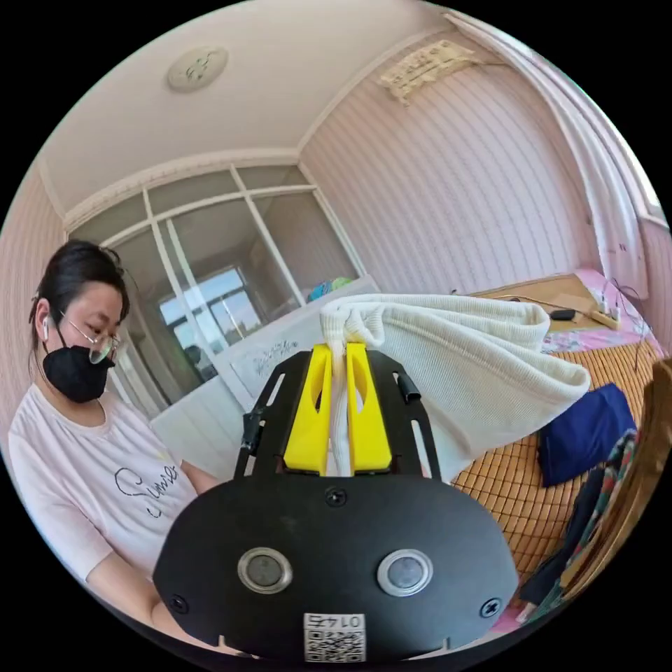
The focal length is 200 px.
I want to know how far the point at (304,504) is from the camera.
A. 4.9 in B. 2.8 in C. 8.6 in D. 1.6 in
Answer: D
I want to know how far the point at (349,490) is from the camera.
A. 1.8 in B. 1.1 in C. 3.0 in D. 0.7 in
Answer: A
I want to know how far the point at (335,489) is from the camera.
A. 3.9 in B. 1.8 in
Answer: B
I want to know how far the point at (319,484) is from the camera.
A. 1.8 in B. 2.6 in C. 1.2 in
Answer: A
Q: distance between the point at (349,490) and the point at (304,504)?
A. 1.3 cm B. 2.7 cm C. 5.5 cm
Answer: A
